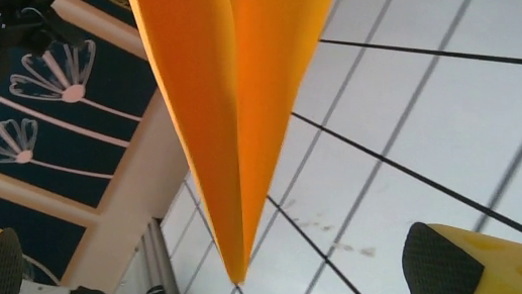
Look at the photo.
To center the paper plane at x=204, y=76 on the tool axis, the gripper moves 0.1 in to the left and 1.5 in up.
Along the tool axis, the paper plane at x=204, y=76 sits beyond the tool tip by 0.4 in.
